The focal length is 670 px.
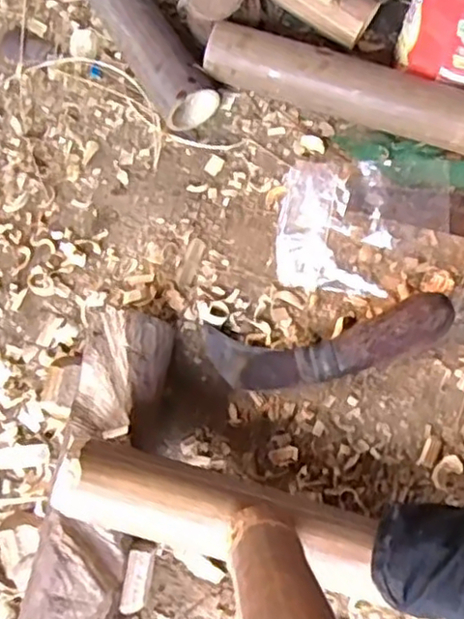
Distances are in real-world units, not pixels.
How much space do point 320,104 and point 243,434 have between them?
1.086ft

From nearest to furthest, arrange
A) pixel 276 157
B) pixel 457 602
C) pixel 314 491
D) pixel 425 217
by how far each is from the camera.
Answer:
pixel 457 602 → pixel 314 491 → pixel 425 217 → pixel 276 157

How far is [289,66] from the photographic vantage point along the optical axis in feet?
2.118

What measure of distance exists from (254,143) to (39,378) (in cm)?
31.5

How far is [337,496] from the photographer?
55.8 centimetres

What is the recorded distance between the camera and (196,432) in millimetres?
587

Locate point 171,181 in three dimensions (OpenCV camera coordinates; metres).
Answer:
(-0.060, -0.128, 0.672)

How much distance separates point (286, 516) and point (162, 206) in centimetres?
32.4

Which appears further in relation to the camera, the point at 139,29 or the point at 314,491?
the point at 139,29

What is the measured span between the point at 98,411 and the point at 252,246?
0.709ft

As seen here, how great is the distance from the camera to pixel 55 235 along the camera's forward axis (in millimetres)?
658

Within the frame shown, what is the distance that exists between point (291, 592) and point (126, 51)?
1.846ft

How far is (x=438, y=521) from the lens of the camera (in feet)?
1.616

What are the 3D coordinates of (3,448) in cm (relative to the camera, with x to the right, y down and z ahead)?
(-19.6, 11.9, 58.8)

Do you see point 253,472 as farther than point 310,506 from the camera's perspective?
Yes

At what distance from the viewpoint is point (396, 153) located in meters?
0.657

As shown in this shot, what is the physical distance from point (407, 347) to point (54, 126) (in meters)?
0.420

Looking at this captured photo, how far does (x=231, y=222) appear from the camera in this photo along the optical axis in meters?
0.657

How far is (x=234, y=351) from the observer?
1.964 ft

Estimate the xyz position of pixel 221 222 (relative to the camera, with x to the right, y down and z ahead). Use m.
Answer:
(-0.010, -0.085, 0.655)

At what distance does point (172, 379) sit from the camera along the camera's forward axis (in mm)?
603

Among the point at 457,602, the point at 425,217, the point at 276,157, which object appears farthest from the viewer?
the point at 276,157

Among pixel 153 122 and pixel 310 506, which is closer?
pixel 310 506
